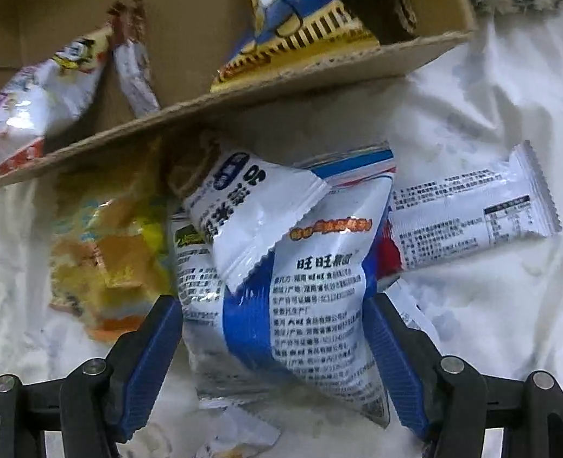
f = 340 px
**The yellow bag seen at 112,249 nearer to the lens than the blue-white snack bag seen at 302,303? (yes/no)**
No

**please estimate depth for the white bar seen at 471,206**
Approx. 12.3 cm

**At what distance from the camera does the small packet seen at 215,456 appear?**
Approx. 13.9 cm

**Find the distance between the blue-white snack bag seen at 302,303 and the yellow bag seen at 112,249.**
Approx. 9.0 cm

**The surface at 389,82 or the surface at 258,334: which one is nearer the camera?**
The surface at 258,334

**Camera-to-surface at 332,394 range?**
Approx. 10.5 cm

